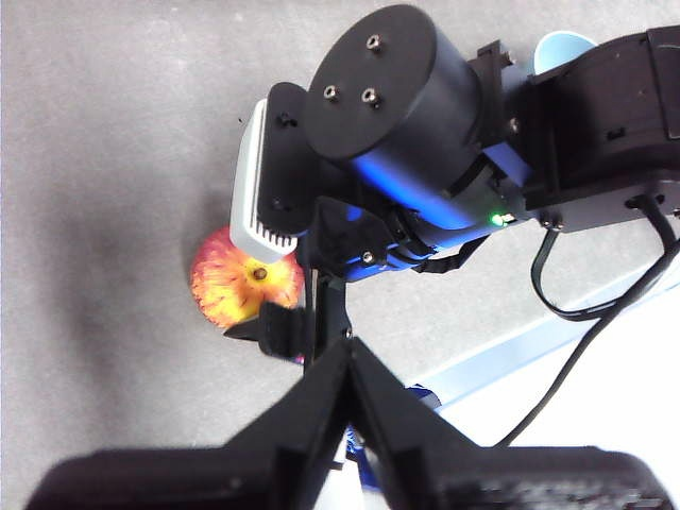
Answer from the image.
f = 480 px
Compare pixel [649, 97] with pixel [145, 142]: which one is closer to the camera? pixel [649, 97]
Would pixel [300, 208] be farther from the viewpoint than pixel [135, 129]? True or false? false
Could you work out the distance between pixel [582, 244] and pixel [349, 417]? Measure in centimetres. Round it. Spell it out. forty-four centimetres
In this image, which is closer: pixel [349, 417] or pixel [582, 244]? pixel [349, 417]
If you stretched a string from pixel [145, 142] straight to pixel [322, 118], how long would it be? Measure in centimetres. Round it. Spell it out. twenty-five centimetres
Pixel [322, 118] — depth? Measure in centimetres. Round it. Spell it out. eighteen centimetres
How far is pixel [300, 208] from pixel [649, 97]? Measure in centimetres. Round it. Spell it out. thirteen centimetres
